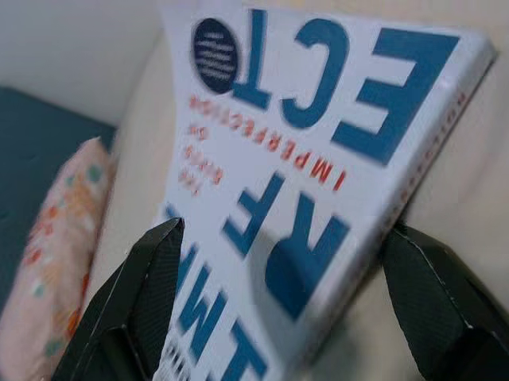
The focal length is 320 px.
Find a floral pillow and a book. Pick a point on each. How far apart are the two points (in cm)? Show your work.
Floral pillow: pixel (40, 321), depth ≈ 65.3 cm
Book: pixel (315, 117), depth ≈ 11.1 cm
Gap across the image ≈ 55.2 cm
Depth gap = 65.3 - 11.1 = 54.2 cm
Total distance = √(gap across the image² + depth gap²) = √(55.2² + 54.2²) = 77.4 cm
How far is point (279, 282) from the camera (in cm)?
11.2
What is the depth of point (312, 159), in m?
0.110
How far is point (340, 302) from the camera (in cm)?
9.8
